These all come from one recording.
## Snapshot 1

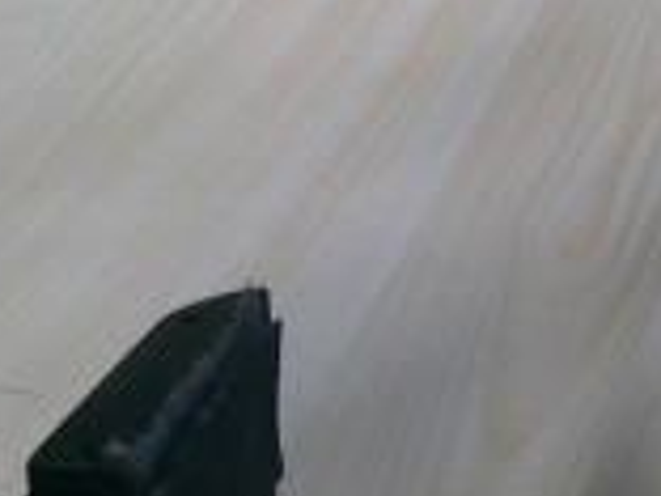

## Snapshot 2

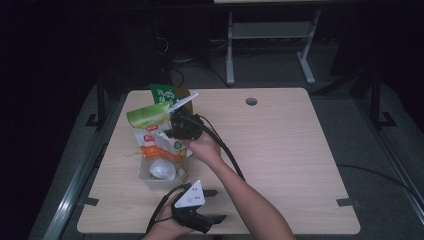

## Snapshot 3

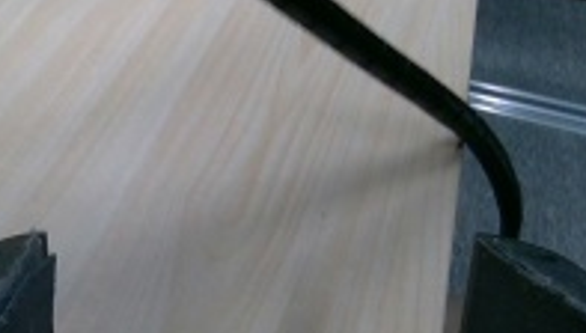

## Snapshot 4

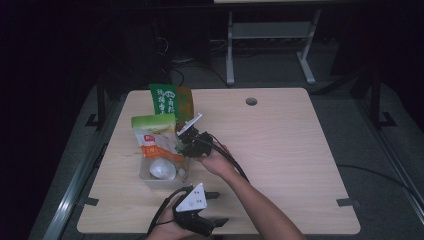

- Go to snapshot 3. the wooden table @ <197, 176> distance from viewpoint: 21.7 centimetres
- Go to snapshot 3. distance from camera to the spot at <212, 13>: 29.2 centimetres
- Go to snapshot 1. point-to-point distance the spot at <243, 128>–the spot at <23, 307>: 6.8 centimetres
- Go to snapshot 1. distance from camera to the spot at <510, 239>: 20.4 centimetres
